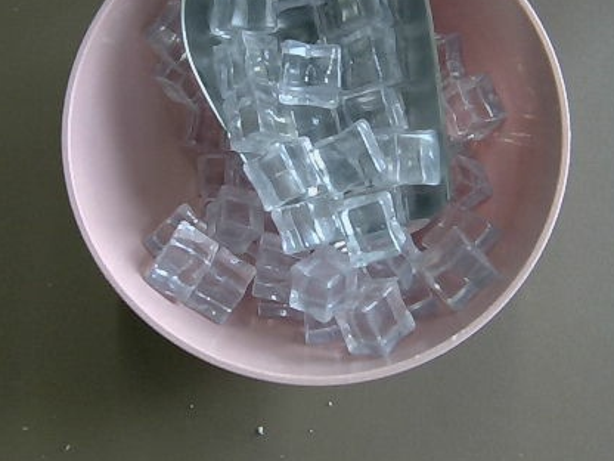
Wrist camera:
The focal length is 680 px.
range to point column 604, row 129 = 36.7 centimeters
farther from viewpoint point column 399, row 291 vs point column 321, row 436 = Point column 321, row 436
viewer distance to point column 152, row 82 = 32.0 centimeters
